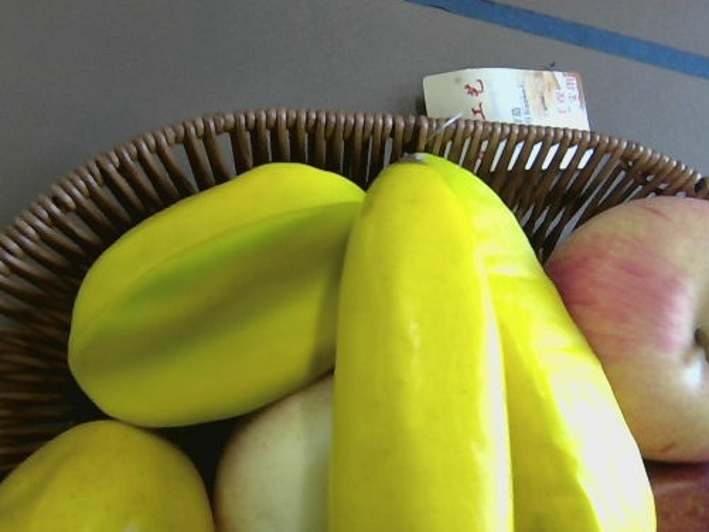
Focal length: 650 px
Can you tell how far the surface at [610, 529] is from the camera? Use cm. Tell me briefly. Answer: Seen from the camera, the surface at [610, 529] lies at a depth of 15.1 cm.
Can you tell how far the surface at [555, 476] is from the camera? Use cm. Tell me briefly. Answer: Seen from the camera, the surface at [555, 476] lies at a depth of 15.5 cm.
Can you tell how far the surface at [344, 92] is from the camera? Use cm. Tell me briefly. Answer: Seen from the camera, the surface at [344, 92] lies at a depth of 26.3 cm.
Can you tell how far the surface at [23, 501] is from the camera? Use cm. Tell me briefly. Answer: Seen from the camera, the surface at [23, 501] lies at a depth of 15.7 cm.
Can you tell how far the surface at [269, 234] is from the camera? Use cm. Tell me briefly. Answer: Seen from the camera, the surface at [269, 234] lies at a depth of 17.6 cm.
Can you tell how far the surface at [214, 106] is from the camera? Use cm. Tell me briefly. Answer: Seen from the camera, the surface at [214, 106] lies at a depth of 25.3 cm.
